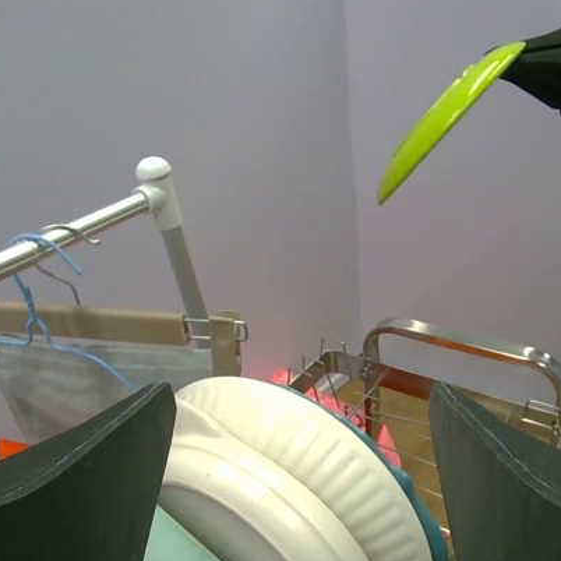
Q: Give me the fingertip distance to the white clothes rail.
A: 38.8 centimetres.
Q: Could you work out how far sideways the hand needs to shift to line up with the yellow plate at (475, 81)?
A: Right: 10.9 centimetres.
